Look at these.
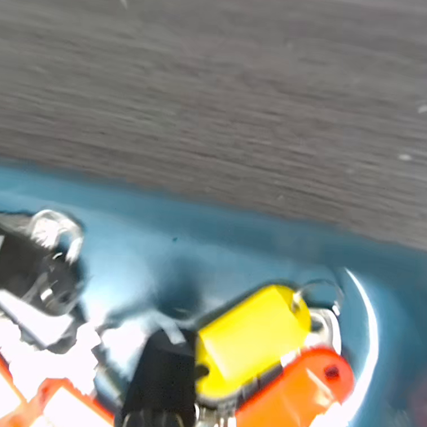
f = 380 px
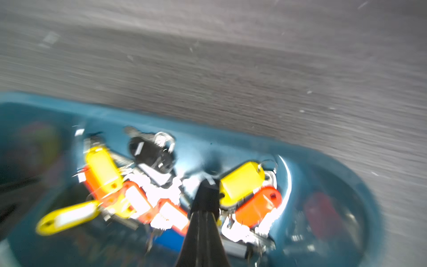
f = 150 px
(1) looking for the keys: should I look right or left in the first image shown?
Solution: left
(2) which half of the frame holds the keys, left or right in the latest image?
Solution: left
